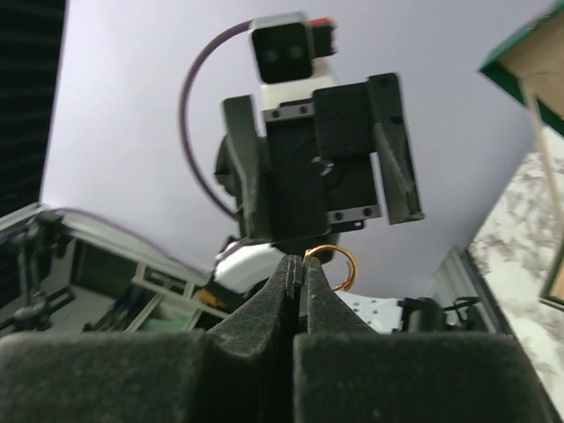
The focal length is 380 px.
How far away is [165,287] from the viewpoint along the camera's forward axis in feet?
9.201

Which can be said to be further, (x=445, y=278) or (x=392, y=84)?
(x=445, y=278)

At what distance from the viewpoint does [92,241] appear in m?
0.945

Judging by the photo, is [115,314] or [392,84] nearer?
[392,84]

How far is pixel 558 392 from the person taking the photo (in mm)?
402

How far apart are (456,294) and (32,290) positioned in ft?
2.763

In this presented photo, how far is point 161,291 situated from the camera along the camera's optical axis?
2.805m

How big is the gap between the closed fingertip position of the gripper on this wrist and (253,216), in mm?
49

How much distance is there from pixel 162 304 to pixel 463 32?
2.619 metres

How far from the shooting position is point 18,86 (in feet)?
8.397

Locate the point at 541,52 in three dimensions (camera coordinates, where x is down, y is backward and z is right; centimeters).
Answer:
(-15.3, -34.2, 24.8)

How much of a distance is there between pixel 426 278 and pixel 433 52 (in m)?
0.478

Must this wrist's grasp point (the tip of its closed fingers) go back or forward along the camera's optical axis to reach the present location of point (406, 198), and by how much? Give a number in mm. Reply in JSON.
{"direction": "forward", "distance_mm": 31}

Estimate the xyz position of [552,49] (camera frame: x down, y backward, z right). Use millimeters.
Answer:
(-151, -331, 251)

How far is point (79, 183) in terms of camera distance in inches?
36.08

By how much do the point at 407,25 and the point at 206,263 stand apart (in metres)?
0.665

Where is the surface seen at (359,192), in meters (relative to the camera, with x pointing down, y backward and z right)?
(-0.013, -0.263, 0.054)

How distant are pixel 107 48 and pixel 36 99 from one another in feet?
7.750

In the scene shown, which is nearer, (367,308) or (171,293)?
(367,308)

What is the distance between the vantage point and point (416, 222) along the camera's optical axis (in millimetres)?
800

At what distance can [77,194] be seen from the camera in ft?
3.049

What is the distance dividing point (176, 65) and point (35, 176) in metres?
2.684

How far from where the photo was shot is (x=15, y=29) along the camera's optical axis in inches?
94.98

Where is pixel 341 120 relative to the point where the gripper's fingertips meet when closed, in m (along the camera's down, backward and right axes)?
(-0.083, -0.112, 0.032)

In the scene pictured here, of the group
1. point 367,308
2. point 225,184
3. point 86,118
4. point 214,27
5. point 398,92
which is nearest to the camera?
point 398,92

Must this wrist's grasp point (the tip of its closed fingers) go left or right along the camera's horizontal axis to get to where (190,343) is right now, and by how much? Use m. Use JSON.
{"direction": "left", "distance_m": 0.017}

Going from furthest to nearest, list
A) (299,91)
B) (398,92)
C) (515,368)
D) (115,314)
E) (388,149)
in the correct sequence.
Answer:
1. (115,314)
2. (299,91)
3. (398,92)
4. (388,149)
5. (515,368)
